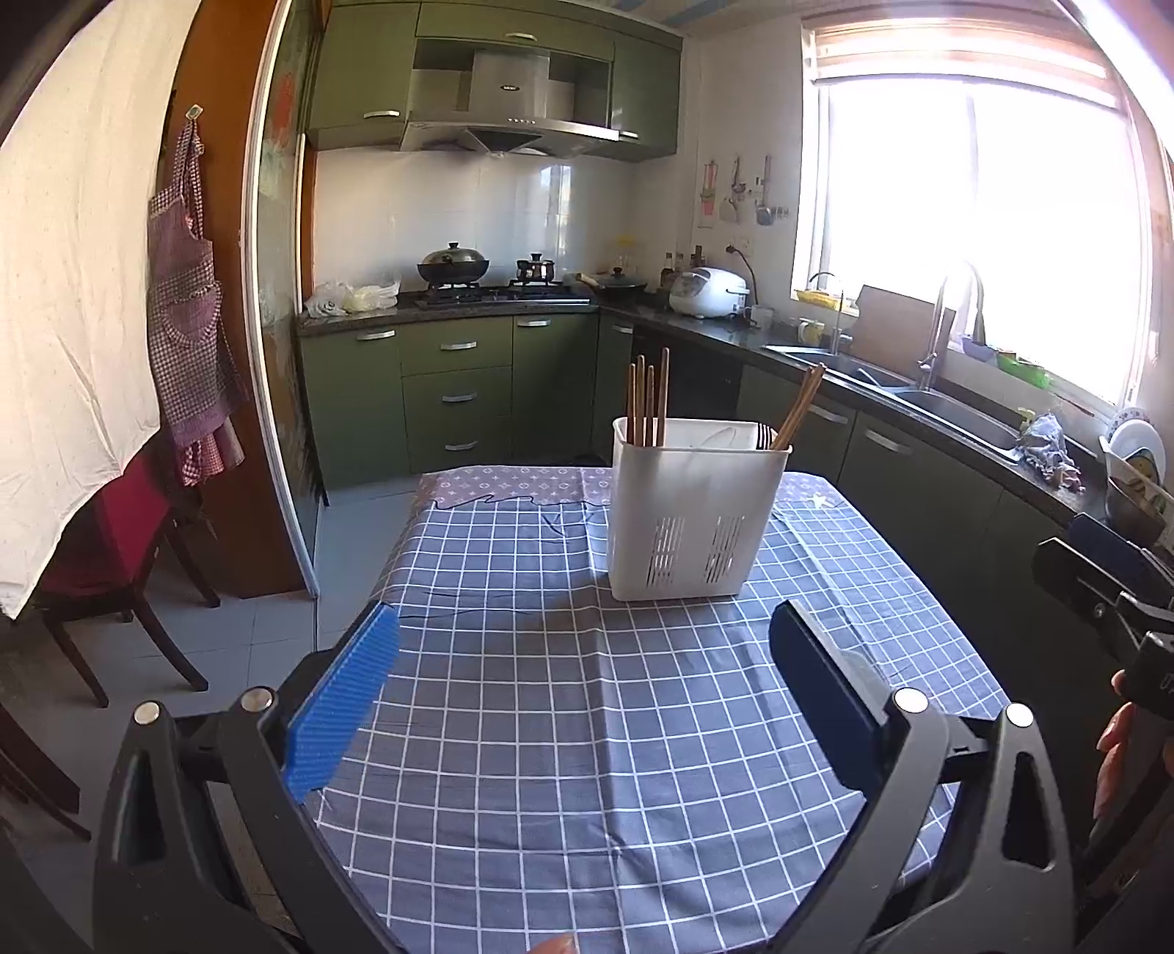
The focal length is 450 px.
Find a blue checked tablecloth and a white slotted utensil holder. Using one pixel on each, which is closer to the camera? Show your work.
Blue checked tablecloth: at (588, 734), depth ≈ 28.0 cm
White slotted utensil holder: at (694, 507), depth ≈ 35.6 cm
Depths: 28.0 < 35.6
Closer: blue checked tablecloth
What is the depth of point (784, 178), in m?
1.430
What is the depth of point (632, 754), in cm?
26.6
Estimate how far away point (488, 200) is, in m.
1.926
